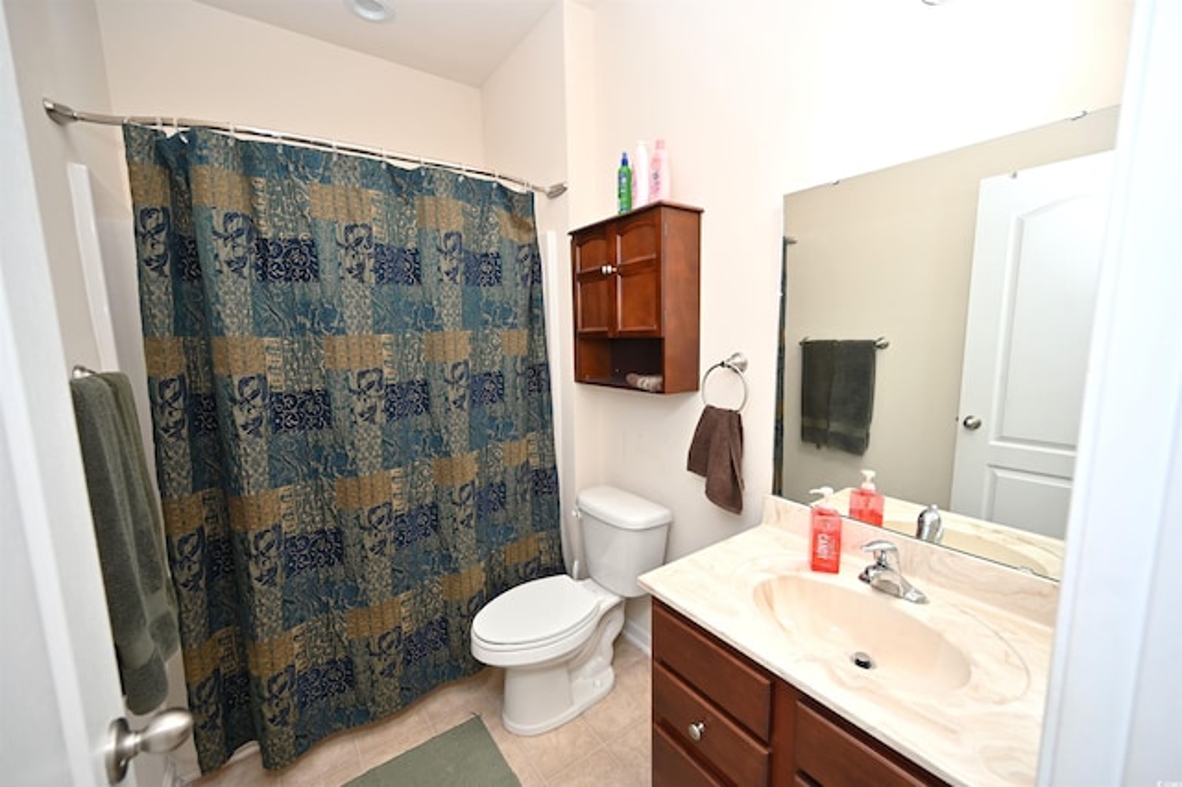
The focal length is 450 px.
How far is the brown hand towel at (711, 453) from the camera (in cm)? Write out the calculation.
Edge pixels: (716, 406), (716, 506)
True size ~ 33.1 cm
Size in pixels = 506 - 406 = 100 px
Depth = focal length * true size / size in pixels = 450 * 33.1 / 100 = 148.9 cm
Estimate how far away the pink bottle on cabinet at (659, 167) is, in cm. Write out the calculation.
Edge pixels: (660, 139), (659, 201)
True size ~ 21.7 cm
Size in pixels = sqrt((660 - 659)**2 + (201 - 139)**2) = 62 px
Depth = focal length * true size / size in pixels = 450 * 21.7 / 62 = 157.5 cm
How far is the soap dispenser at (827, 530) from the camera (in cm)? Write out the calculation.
Edge pixels: (826, 486), (825, 573)
True size ~ 22.0 cm
Size in pixels = sqrt((826 - 825)**2 + (573 - 486)**2) = 87 px
Depth = focal length * true size / size in pixels = 450 * 22.0 / 87 = 113.8 cm
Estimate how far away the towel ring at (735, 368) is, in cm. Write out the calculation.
Edge pixels: (741, 352), (741, 415)
True size ~ 21.0 cm
Size in pixels = 415 - 352 = 63 px
Depth = focal length * true size / size in pixels = 450 * 21.0 / 63 = 150.0 cm
